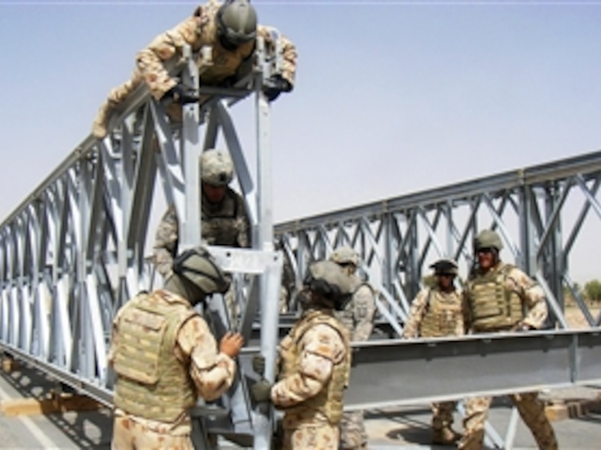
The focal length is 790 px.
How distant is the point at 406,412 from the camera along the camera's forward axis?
34.8 feet

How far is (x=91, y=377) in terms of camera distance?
7.09 m

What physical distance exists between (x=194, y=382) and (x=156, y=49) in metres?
2.18

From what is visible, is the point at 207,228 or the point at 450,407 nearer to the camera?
the point at 207,228

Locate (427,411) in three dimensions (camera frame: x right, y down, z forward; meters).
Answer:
(1.73, 2.55, 10.72)

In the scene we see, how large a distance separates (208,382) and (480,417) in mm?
3489

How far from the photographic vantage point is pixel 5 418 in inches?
395

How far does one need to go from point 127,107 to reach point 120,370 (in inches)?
106

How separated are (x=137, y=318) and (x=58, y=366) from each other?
16.5 ft

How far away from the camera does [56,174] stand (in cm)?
881

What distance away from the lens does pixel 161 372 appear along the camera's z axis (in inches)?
154

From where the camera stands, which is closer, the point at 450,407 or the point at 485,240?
the point at 485,240

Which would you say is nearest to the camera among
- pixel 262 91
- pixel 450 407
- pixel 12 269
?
pixel 262 91

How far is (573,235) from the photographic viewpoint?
9653mm

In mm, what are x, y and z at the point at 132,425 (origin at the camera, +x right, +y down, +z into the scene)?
(-854, 1018, 3987)

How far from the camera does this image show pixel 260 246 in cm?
480

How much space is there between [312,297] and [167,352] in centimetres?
92

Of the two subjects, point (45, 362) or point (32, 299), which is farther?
point (32, 299)

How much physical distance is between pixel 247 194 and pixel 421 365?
1.63 m

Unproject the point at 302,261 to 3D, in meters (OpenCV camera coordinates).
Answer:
(0.05, 0.74, 16.16)

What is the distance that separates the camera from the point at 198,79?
4.98 metres

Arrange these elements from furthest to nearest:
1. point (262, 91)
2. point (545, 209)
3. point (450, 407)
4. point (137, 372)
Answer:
point (545, 209) > point (450, 407) > point (262, 91) > point (137, 372)

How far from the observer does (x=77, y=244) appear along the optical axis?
25.7 ft
